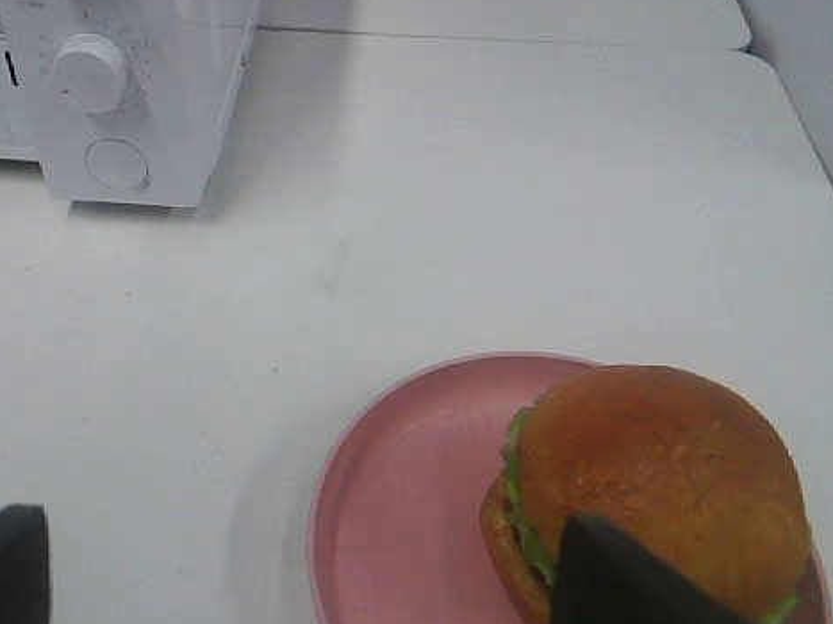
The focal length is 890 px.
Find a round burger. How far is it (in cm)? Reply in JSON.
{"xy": [668, 482], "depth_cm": 29.3}
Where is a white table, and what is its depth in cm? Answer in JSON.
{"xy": [186, 375], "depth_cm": 45.8}
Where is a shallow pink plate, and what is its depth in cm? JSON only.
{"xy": [409, 607], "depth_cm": 36.2}
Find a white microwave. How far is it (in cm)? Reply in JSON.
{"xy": [123, 72], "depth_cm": 45.6}
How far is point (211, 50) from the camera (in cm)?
52.1
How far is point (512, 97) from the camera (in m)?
0.630
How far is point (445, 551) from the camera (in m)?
0.379
